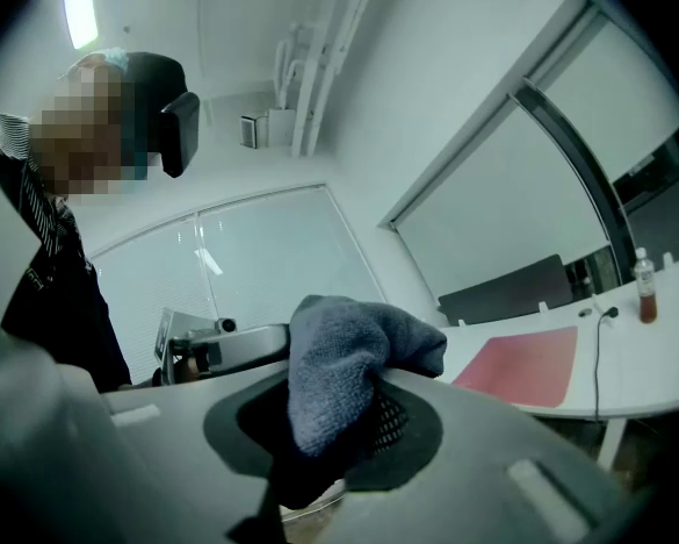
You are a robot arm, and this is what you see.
The surface at (262, 197) and the cloth: which one is nearer to the camera?
Answer: cloth
Judging by depth only, is the surface at (442, 301) nearer to the viewer than the surface at (352, 248)?
Answer: yes
